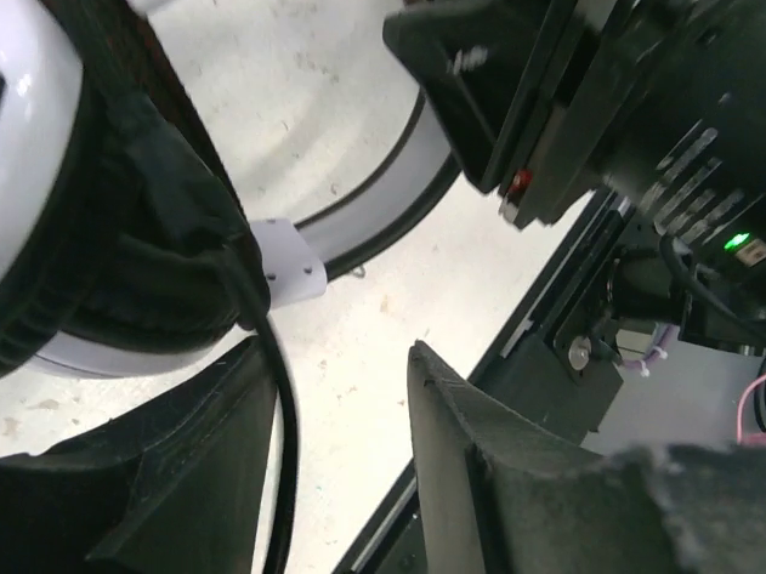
**Question:** How far should you strafe to line up with the ear cup at pixel (34, 300)? (Unit: centimeters) Count right as positive.
**Answer:** -5.8

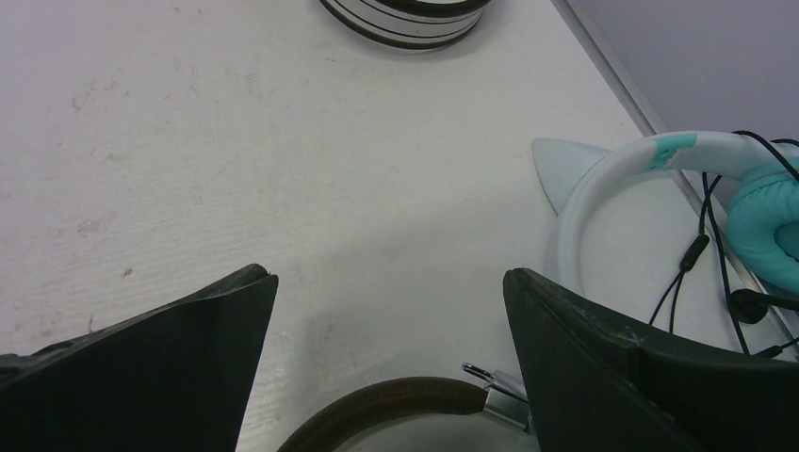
**Question:** How far should you strafe to line up with the ear cushion at pixel (761, 230)? (Unit: centimeters) Positive means right.
**Answer:** 18.7

